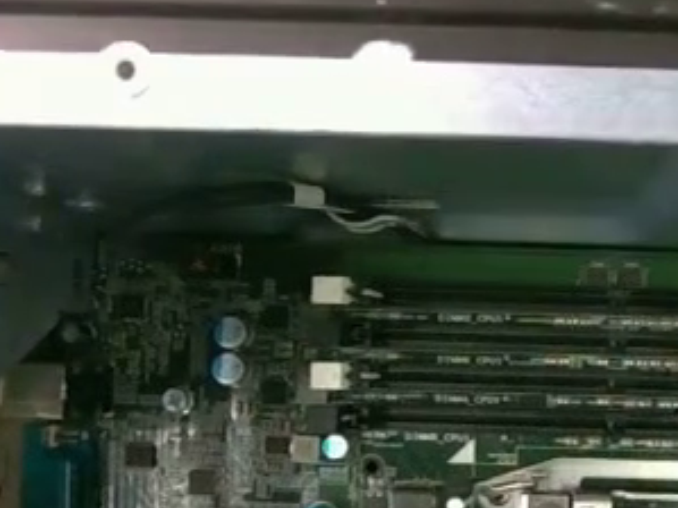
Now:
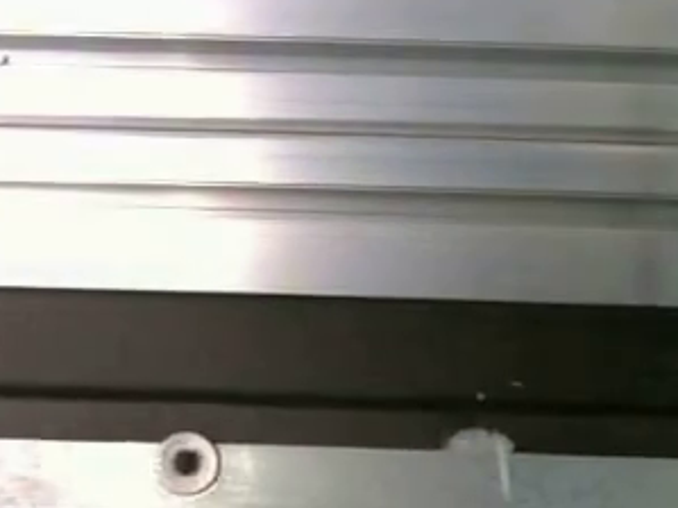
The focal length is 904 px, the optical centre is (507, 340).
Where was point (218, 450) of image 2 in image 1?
[155, 58]
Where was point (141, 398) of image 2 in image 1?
[87, 11]
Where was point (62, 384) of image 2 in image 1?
out of view
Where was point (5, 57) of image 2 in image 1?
out of view
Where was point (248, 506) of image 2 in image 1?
[180, 109]
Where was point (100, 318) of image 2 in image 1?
out of view
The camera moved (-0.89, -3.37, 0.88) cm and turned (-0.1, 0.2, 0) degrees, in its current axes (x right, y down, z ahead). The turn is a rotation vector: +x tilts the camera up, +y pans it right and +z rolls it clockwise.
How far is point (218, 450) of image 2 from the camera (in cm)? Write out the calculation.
Match in image 1: (155, 58)
Lens distortion: small
Without the rotation = (155, 58) rotated by (0.1, -0.2, 0) degrees = (151, 56)
Shift in y = 56 - 450 = -394 px
Pixels from centre = 56 - 340 = -284 px
Depth = (focal length * move down - pixels from centre * move ahead) / shift = (904 * (-3.37) - (-284) * 0.88) / (-394) = (-3046.48 - (-249.92)) / (-394) = -2796.56 / (-394) = 7.1 cm
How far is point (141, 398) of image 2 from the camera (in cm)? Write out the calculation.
Match in image 1: (87, 11)
Lens distortion: small
Without the rotation = (87, 11) rotated by (0.1, -0.2, 0) degrees = (83, 9)
Shift in y = 9 - 398 = -389 px
Pixels from centre = 9 - 340 = -331 px
Depth = (focal length * move down - pixels from centre * move ahead) / shift = (904 * (-3.37) - (-331) * 0.88) / (-389) = (-3046.48 - (-291.28)) / (-389) = -2755.2 / (-389) = 7.1 cm
